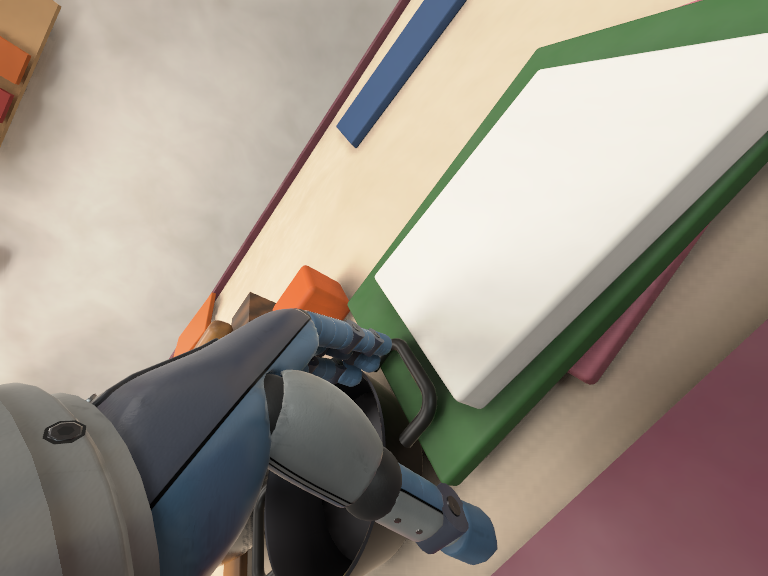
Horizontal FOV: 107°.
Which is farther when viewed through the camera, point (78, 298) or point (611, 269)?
point (78, 298)

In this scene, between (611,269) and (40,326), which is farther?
(40,326)

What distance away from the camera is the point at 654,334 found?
0.156m

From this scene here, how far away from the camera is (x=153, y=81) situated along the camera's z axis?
5.561 feet

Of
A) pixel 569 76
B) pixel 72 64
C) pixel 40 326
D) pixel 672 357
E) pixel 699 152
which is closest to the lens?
pixel 699 152

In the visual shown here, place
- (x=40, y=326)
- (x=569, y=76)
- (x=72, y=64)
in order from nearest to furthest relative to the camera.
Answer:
(x=569, y=76) → (x=72, y=64) → (x=40, y=326)

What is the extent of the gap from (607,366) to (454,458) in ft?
0.334

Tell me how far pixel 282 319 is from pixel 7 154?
2.693 metres

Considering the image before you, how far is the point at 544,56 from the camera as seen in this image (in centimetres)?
27.6

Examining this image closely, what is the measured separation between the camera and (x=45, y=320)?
2037 millimetres

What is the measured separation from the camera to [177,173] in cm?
193.2

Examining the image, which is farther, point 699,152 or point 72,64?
point 72,64

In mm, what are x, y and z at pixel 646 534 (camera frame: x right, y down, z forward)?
(103, 97, 112)

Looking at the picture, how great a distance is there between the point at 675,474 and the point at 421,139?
1.590ft

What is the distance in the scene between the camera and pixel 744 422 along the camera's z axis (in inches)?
4.22

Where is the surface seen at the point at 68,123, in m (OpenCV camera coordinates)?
(-1.818, -0.948, 1.647)

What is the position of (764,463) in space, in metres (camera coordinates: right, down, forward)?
(0.134, 0.062, 0.100)

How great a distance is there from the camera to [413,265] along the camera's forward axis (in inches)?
9.27

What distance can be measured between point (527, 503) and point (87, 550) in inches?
7.81

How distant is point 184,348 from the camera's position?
3.821 feet

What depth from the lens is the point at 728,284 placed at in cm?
14.4

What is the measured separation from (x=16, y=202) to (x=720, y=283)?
289.4 cm

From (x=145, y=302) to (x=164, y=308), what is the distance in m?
0.128
